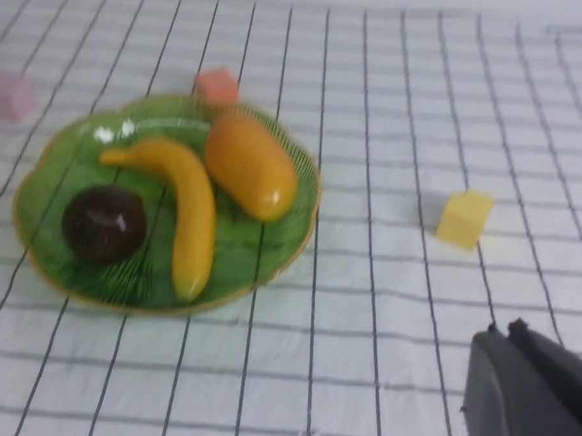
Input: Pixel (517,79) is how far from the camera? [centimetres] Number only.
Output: 70.5
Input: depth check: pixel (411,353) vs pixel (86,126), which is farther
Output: pixel (86,126)
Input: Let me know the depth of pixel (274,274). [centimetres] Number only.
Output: 44.2
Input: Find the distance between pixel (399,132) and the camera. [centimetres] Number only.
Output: 62.4
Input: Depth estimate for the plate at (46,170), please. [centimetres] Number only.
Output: 49.9
